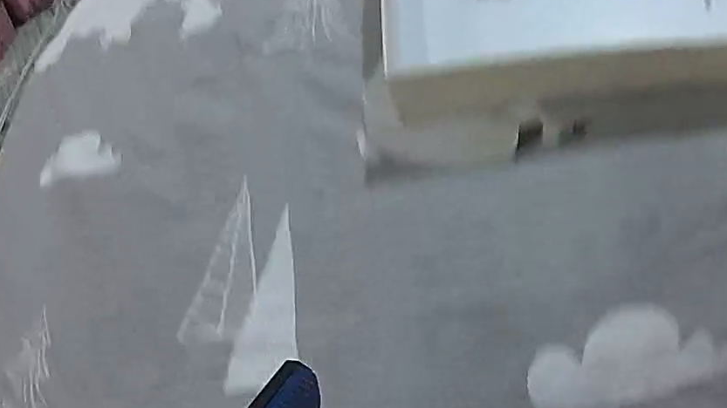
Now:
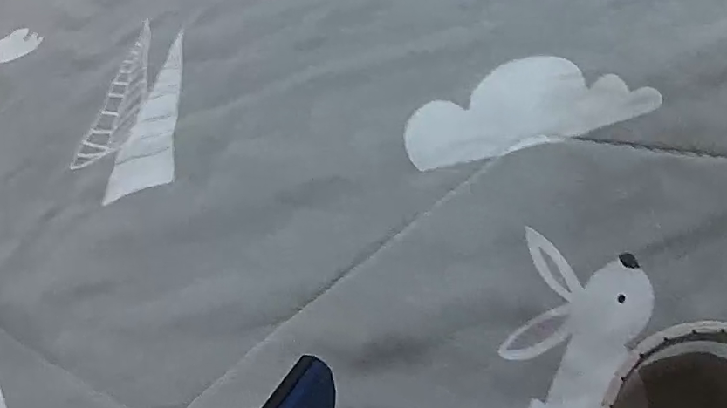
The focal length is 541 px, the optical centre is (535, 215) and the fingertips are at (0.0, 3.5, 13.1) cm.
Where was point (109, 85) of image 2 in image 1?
[210, 251]
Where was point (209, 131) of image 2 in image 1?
[333, 341]
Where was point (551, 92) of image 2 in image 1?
[651, 347]
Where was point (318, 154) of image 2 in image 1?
[447, 386]
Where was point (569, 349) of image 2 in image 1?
out of view
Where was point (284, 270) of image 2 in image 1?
out of view
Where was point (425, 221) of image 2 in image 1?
out of view
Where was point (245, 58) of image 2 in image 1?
[361, 266]
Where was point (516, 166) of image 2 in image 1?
out of view
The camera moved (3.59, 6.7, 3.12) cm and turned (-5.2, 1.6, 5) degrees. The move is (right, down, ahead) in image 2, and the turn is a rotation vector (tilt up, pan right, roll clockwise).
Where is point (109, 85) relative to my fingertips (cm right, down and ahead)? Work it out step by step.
In image 1: (210, 251)
Lens distortion: too large to triangulate
Depth by eye: about 17.7 cm
Right of the camera: about -18.6 cm
Down from the camera: about -5.7 cm
From the fingertips = (right, down, depth) - fingertips = (-18.6, -5.7, 17.7) - (0.0, 3.5, 13.1) = (-18.6, -9.2, 4.6) cm
Between the fingers? no
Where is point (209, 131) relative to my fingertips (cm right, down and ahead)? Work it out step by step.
In image 1: (333, 341)
Lens distortion: too large to triangulate
Depth by eye: about 16.5 cm
Right of the camera: about -11.6 cm
Down from the camera: about -3.0 cm
From the fingertips = (right, down, depth) - fingertips = (-11.6, -3.0, 16.5) - (0.0, 3.5, 13.1) = (-11.6, -6.5, 3.4) cm
Between the fingers? no
